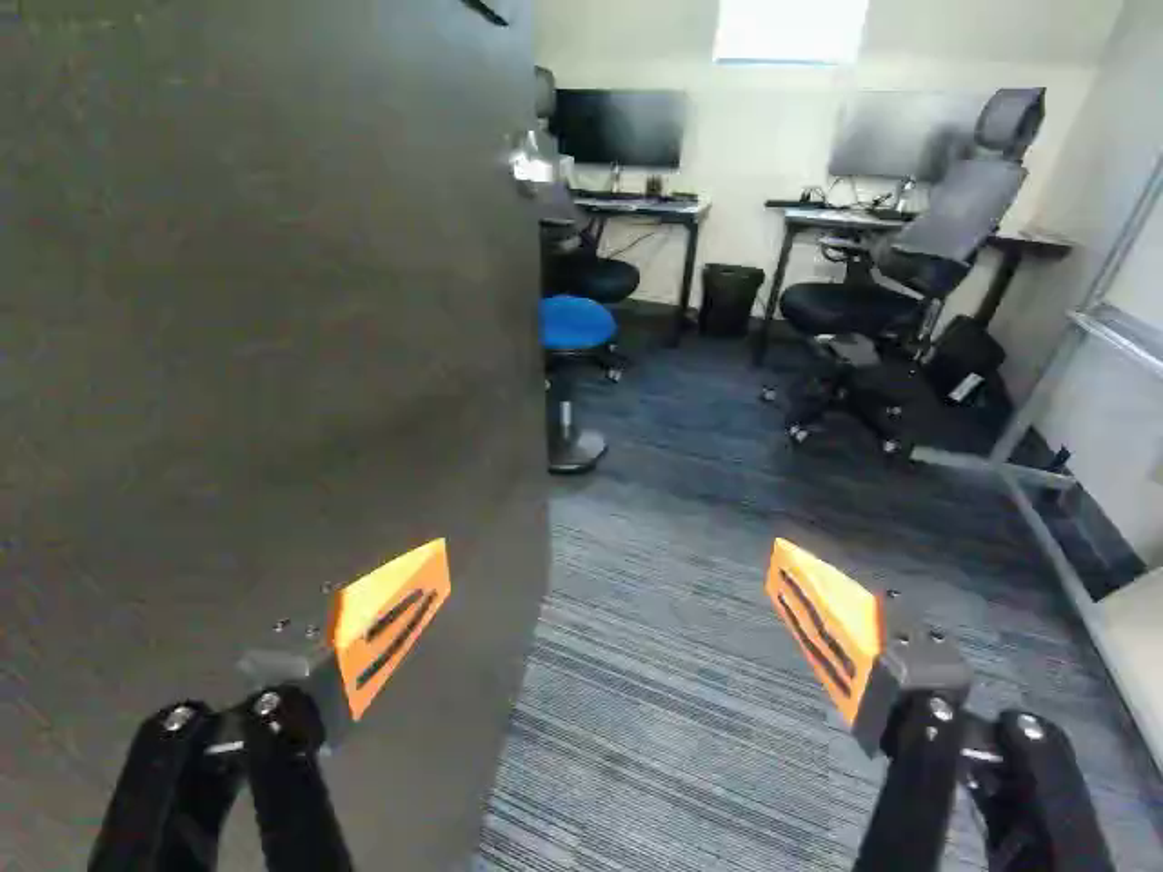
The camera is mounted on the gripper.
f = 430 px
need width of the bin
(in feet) 1.0
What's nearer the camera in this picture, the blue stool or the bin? blue stool
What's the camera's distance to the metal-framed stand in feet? 4.3
